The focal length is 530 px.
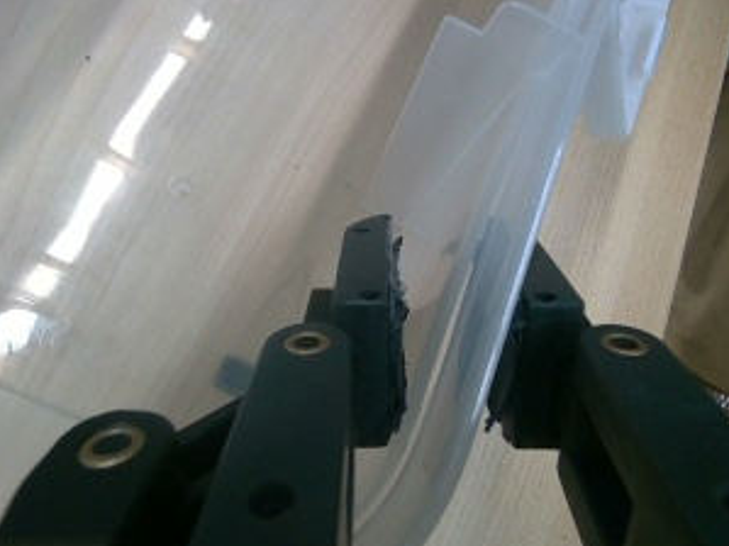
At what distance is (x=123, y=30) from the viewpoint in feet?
0.584

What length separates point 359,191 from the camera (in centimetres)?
17.8

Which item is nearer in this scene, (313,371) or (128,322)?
(313,371)

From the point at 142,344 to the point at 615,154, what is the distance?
17.9cm

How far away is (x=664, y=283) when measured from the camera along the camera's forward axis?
188 millimetres

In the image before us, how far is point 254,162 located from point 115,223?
0.151 ft

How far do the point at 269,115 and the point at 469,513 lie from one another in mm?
143

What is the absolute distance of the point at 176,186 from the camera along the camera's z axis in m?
0.169

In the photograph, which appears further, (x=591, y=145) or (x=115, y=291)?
(x=591, y=145)

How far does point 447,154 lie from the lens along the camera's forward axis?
11.9 cm

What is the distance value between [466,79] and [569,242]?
10.7 cm

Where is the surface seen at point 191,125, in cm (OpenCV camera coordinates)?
(-5.6, -4.8, 17.4)

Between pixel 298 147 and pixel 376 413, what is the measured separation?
11.5 centimetres

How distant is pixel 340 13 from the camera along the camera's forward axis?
19.3cm

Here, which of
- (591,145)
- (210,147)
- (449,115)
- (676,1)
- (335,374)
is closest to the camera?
(335,374)

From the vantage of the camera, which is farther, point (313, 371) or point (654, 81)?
point (654, 81)

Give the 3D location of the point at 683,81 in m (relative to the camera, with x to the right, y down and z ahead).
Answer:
(0.133, -0.080, 0.212)

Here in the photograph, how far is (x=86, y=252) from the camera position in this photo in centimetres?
16.0

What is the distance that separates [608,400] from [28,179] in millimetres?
169

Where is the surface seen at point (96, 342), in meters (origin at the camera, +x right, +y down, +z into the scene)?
(-0.076, 0.020, 0.155)

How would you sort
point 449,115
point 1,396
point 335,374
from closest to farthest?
1. point 335,374
2. point 449,115
3. point 1,396

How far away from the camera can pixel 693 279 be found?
22.5 centimetres

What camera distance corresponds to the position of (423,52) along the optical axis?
194mm
